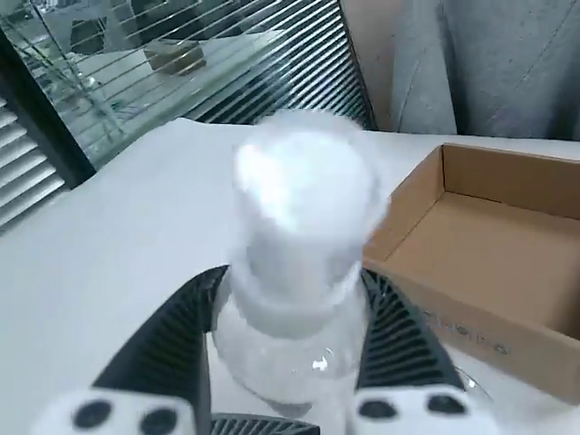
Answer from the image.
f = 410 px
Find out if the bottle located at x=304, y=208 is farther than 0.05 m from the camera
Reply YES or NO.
YES
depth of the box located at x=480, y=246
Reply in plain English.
It's 0.355 m away.
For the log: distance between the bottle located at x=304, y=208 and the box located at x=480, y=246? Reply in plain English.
Estimated: 0.309 m.
